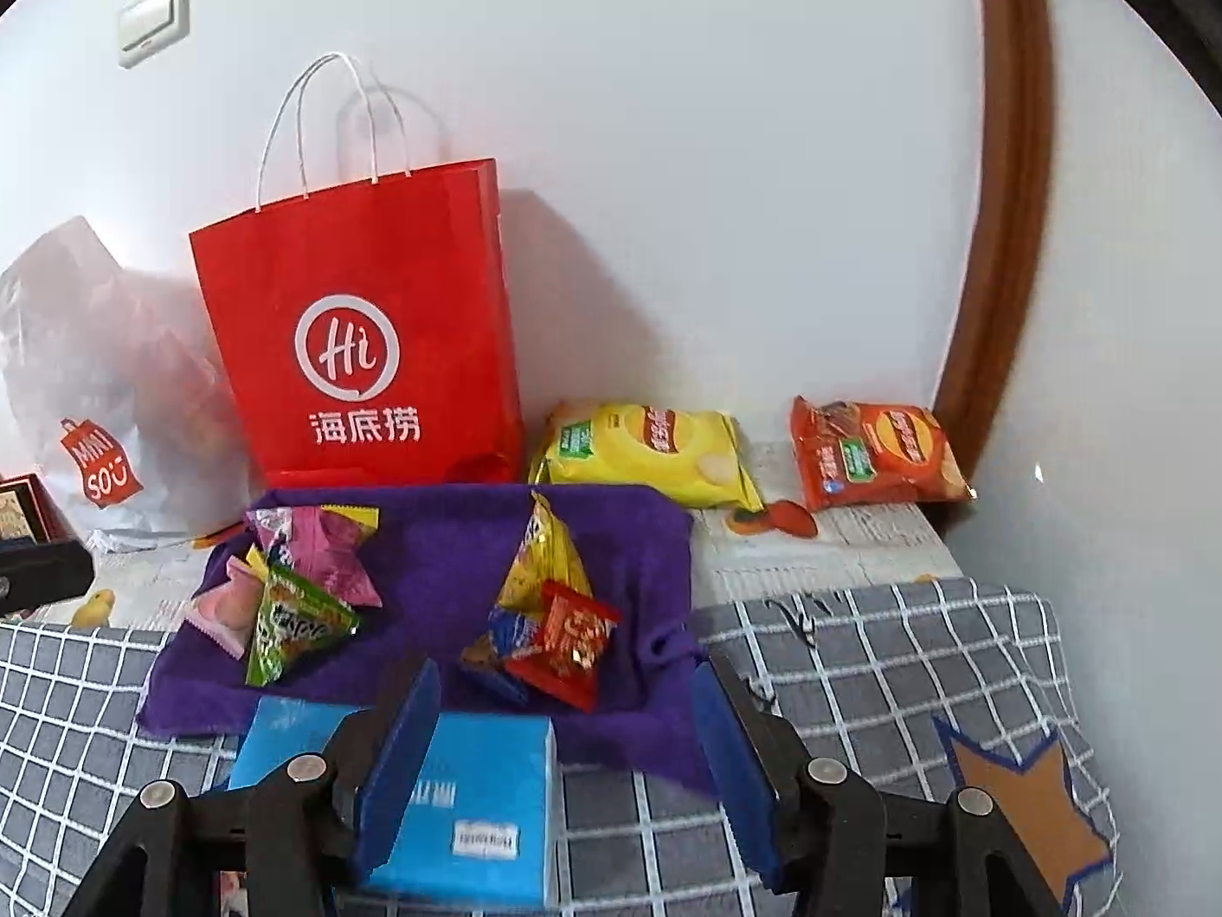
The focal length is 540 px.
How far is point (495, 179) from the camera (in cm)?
33.0
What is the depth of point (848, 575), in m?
0.37
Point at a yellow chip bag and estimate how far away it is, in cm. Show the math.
Pixel: (678, 453)
Opposite edges: (548, 444), (741, 463)
Apparent size = √((741 − 548)² + (463 − 444)²) = 194 px
Physical size ≈ 16.4 cm
Depth = focal length × physical size ÷ apparent size = 540 × 16.4 ÷ 194 = 45.6 cm
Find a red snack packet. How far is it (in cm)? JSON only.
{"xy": [578, 625], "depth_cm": 30.7}
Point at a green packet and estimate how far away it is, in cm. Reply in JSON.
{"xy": [299, 621], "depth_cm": 29.3}
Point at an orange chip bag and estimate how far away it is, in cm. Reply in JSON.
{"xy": [857, 453], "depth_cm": 42.9}
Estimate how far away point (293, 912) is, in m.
0.04
